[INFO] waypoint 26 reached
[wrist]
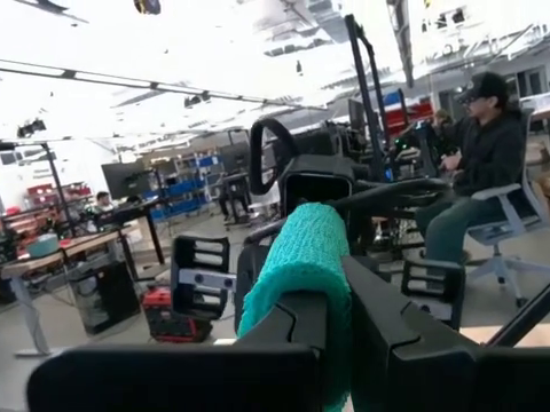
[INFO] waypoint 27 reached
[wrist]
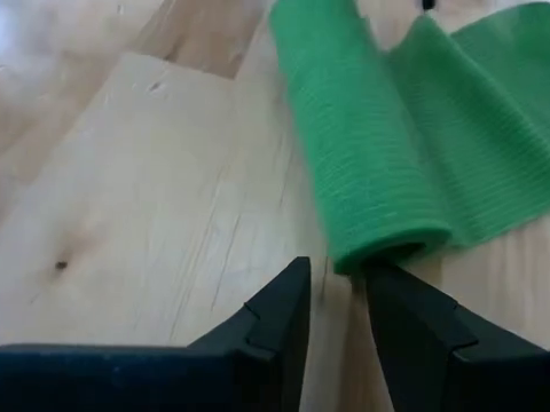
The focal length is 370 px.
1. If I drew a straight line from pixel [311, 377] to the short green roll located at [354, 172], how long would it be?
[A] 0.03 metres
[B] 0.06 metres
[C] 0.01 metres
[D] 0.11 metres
B
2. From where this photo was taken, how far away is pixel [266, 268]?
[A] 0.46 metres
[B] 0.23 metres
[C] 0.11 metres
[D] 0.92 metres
C
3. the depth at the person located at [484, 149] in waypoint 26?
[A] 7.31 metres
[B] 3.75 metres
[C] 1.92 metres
C
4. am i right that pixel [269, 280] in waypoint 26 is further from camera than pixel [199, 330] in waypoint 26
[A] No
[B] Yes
A
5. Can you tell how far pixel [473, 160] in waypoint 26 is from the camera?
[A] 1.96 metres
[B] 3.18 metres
A
